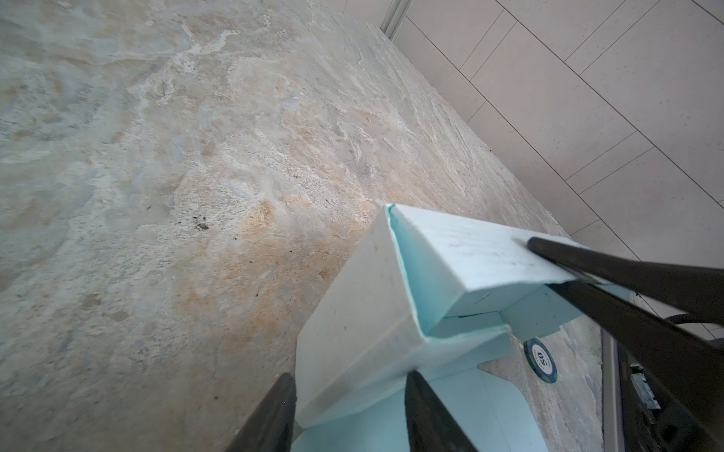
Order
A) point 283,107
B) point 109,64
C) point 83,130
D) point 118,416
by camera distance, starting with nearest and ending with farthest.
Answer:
point 118,416, point 83,130, point 109,64, point 283,107

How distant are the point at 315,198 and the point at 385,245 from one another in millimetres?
149

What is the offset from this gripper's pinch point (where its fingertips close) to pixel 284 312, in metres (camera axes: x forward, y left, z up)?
(0.062, 0.039, 0.009)

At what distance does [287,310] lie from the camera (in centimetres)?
15.7

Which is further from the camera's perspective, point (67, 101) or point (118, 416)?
point (67, 101)

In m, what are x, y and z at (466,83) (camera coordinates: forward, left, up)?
(0.604, -0.281, 0.353)

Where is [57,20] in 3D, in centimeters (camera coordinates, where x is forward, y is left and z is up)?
(18.7, 21.5, 15.3)

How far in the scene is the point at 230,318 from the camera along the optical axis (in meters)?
0.14

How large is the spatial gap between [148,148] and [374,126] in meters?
0.26

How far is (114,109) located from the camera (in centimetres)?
17.2

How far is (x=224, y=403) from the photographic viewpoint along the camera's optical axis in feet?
0.39

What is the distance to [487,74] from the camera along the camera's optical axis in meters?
0.57

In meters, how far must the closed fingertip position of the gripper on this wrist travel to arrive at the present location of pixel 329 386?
0.01

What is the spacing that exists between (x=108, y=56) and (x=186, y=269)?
7.11 inches

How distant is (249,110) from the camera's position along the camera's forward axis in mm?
238

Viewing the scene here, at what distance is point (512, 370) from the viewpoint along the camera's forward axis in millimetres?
227

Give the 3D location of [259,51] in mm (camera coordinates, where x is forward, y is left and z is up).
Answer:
(300, 107, 210)

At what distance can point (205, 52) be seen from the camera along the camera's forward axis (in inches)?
9.86

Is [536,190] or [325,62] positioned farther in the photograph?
[536,190]

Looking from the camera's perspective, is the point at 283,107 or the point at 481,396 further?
the point at 283,107

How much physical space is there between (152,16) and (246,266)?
26.1 cm

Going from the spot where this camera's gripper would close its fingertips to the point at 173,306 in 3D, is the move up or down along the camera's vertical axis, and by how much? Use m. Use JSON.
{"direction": "up", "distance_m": 0.019}

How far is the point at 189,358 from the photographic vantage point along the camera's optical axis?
123mm

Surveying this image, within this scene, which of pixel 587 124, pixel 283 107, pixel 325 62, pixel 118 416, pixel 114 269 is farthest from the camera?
pixel 587 124

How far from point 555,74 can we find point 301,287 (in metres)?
0.65

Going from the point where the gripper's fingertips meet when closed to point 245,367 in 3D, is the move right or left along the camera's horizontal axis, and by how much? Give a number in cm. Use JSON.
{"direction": "left", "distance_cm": 5.3}

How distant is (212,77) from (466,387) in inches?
13.10
